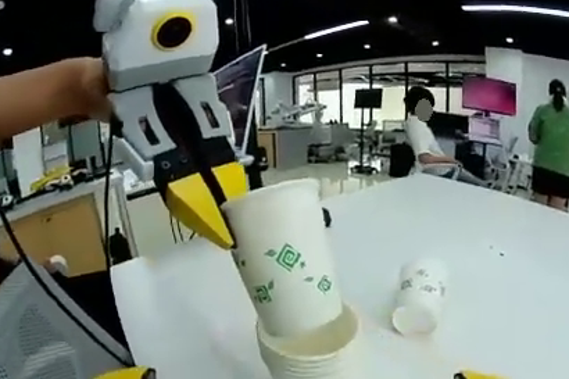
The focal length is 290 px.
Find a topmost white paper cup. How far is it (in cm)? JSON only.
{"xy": [281, 251], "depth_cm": 15.9}
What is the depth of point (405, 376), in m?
0.263
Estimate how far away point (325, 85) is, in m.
5.516
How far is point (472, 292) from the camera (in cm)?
39.0
